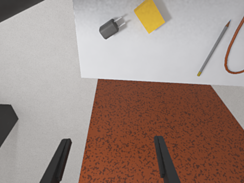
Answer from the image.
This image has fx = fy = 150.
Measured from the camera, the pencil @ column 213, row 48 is 35.3 cm away.
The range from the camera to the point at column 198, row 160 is 56.9 cm.
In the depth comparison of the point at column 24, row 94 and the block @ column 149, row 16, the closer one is the block @ column 149, row 16.
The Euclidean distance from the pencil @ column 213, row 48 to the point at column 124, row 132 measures 44.7 cm.
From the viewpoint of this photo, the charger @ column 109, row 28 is 30.3 cm away.
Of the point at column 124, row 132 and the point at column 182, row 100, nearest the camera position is the point at column 124, row 132.
